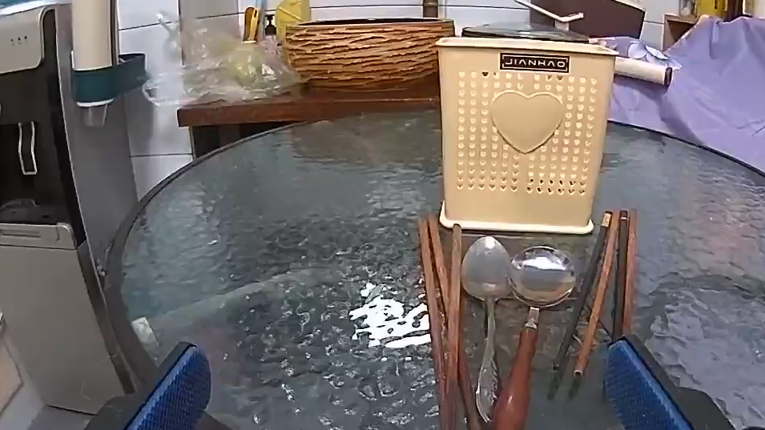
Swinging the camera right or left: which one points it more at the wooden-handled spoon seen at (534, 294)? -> Right.
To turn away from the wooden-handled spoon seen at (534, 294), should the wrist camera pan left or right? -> Left.
